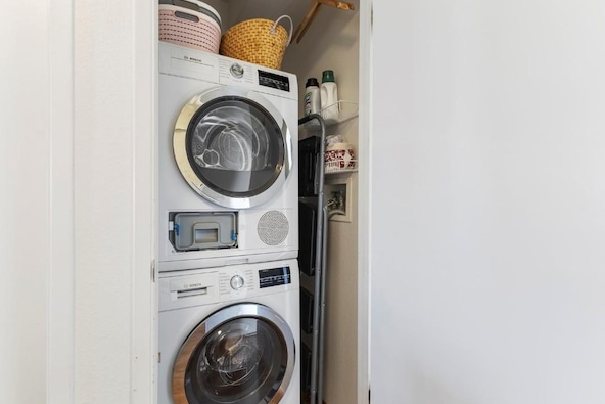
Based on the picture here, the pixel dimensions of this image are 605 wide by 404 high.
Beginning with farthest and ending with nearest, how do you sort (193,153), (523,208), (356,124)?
(356,124) > (193,153) > (523,208)

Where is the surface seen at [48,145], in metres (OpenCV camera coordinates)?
(-0.49, -0.11, 0.53)

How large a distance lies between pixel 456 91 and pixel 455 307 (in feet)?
1.63

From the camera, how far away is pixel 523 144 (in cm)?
54

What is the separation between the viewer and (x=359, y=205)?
100 centimetres

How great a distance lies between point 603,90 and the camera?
17.5 inches

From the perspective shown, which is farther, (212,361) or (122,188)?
(212,361)

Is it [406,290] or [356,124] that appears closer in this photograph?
[406,290]

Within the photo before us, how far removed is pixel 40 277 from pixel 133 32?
53cm

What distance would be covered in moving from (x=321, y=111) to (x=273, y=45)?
0.36 meters

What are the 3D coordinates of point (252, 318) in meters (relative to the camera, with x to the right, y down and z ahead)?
(-0.20, 0.47, 1.12)

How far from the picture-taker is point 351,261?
129 cm

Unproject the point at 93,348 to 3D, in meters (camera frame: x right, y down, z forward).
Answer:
(-0.41, 0.29, 0.54)

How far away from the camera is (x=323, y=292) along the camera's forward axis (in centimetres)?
136

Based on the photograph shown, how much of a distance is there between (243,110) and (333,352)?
4.02 feet

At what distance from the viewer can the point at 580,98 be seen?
1.53ft

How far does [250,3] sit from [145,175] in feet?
5.13

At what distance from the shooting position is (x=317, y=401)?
1.38 meters

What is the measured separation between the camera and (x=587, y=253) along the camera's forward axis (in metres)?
0.46

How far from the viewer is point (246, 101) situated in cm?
114

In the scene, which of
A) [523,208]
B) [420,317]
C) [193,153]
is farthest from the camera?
[193,153]

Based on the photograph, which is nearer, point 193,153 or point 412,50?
point 412,50

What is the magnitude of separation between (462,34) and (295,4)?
1290mm
